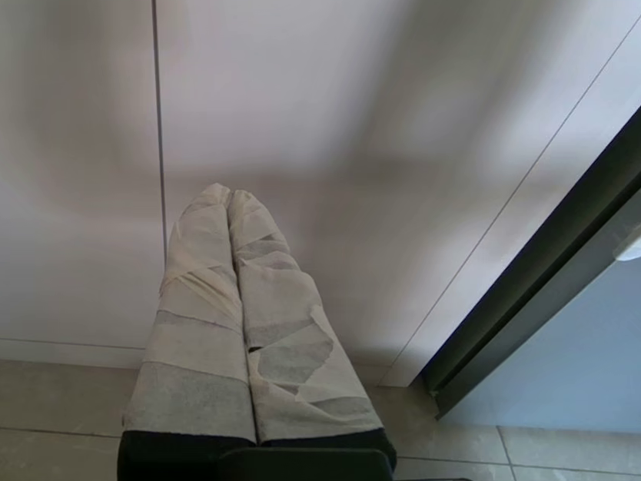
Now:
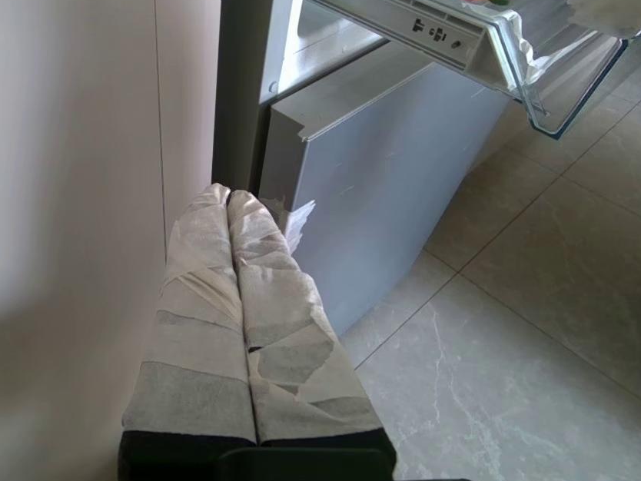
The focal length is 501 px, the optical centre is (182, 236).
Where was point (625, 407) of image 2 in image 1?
out of view
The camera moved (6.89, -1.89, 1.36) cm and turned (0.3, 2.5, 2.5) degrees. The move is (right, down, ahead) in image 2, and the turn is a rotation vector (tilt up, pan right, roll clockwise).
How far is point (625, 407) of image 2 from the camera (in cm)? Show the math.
Match in image 1: out of view, so can't triangulate
Estimated depth: about 108.9 cm
